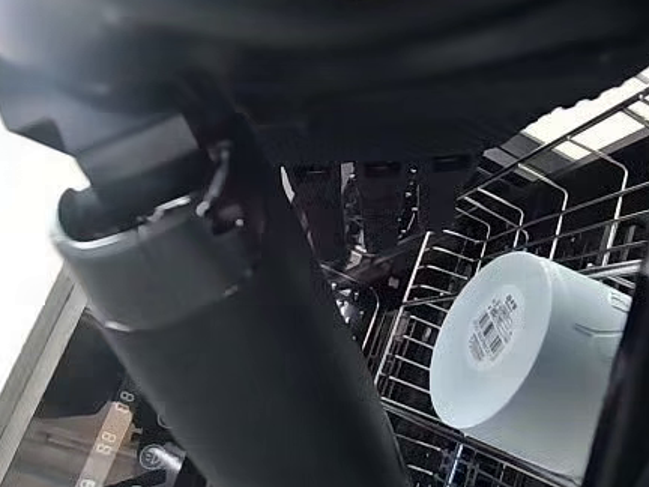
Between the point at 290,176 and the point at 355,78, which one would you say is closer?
the point at 355,78

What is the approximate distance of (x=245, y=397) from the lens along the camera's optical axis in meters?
0.063

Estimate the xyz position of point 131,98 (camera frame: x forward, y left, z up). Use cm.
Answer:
(5.2, 2.1, 1.5)

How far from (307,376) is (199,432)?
1.9cm

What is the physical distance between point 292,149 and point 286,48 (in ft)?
0.088

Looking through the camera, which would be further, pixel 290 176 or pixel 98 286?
pixel 290 176

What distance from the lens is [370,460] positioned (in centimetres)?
7.7

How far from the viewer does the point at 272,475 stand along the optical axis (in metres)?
0.071

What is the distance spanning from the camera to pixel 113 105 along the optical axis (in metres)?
0.053

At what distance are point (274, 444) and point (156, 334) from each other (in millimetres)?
26

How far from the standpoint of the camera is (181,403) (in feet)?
0.207

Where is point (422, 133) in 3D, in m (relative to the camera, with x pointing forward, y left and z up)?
(0.070, -0.015, 0.016)

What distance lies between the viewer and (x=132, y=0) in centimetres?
4.5

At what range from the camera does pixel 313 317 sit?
0.065 metres

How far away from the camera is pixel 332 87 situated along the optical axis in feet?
0.179

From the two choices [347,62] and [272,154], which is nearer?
[347,62]

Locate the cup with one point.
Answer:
(529, 356)

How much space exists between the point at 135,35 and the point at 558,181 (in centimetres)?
35.8
